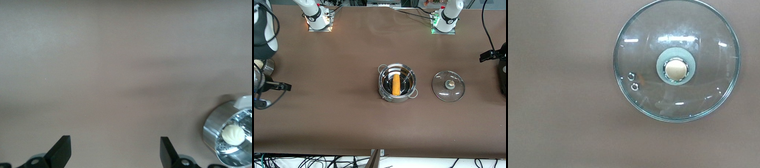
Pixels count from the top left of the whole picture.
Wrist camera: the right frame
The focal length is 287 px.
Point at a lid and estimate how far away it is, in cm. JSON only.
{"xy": [677, 66], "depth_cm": 49.1}
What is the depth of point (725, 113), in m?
0.571
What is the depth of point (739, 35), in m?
0.528
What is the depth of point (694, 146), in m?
0.595
